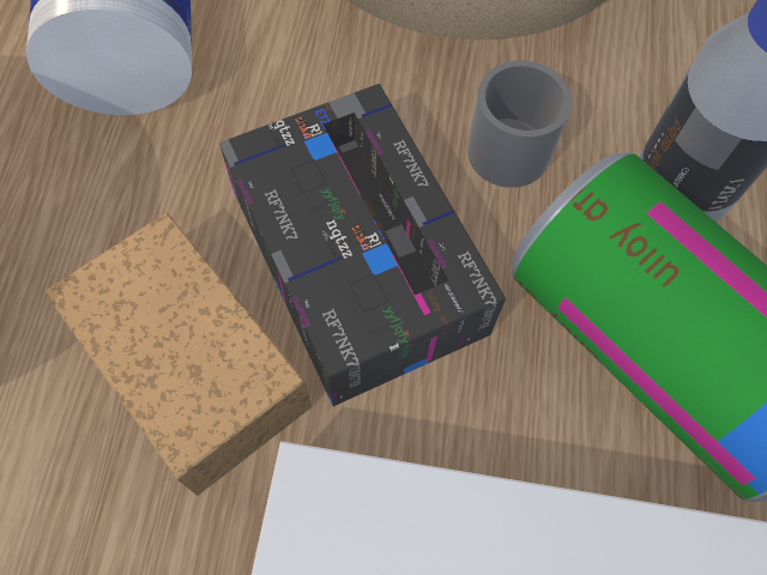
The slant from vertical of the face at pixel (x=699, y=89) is 0°.
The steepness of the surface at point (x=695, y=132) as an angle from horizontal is 90°.
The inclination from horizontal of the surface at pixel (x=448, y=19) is 74°.
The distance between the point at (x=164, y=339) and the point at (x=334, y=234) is 7 centimeters.
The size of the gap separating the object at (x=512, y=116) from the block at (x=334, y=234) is 3 centimeters.
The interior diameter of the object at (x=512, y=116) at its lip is 3 centimeters.
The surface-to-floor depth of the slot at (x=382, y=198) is 2 centimeters.
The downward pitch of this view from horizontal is 66°.
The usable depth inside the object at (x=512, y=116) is 4 centimeters.
